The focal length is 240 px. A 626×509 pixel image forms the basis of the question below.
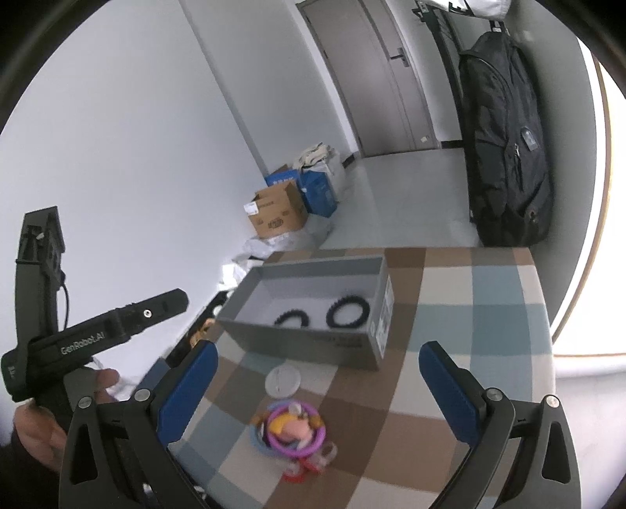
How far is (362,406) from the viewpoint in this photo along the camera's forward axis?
187mm

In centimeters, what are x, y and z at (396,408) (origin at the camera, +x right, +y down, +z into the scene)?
(6.5, 11.5, 17.2)

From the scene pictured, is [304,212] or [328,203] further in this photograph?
[328,203]

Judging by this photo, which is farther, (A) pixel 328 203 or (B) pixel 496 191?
(A) pixel 328 203

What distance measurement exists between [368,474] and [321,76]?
2718 millimetres

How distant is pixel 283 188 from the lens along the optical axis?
113.3 centimetres

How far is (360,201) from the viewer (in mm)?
1536

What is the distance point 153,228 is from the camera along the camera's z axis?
85.2cm

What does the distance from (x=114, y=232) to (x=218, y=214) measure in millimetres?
542

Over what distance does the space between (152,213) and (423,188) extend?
5.024 feet

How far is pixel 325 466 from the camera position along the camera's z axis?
150mm

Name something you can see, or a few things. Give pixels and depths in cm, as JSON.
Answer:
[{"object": "checked table", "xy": [469, 305], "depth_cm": 21.9}, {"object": "grey box", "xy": [363, 348], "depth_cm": 19.0}, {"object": "white round lid", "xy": [283, 381], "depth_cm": 23.5}, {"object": "black backpack", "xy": [504, 148], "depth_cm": 26.5}]

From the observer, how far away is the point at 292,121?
156.9 centimetres

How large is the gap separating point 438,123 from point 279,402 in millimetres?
2488

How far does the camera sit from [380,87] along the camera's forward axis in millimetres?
1766

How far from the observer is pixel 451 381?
0.237ft

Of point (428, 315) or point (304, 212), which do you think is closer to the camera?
point (428, 315)

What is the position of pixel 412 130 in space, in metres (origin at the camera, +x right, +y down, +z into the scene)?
(0.911, -1.393, 1.946)
